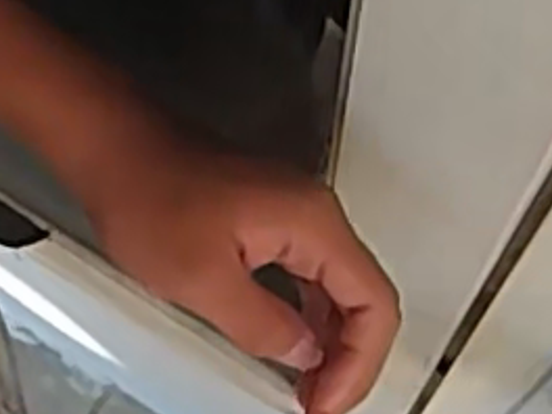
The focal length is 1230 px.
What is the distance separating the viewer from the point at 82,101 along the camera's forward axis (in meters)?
0.448

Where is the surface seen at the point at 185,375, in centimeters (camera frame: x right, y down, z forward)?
(-10.6, 19.6, 143.0)

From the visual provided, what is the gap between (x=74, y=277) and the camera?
1093mm

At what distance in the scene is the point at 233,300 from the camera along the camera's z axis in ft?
1.450

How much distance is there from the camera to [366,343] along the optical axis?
44.6cm

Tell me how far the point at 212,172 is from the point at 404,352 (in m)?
0.295

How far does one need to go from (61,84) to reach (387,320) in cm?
14.6

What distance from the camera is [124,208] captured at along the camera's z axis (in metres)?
0.446

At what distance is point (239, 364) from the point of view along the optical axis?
1038 mm

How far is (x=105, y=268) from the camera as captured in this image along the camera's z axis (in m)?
1.042

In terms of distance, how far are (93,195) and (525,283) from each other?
20.2 cm

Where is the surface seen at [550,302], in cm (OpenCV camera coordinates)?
(12.2, 4.2, 54.5)

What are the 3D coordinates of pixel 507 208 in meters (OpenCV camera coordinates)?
(0.092, 0.001, 0.493)

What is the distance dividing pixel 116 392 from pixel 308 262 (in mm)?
1158

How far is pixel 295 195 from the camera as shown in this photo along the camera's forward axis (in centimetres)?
44.1

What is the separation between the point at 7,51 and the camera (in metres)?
0.449
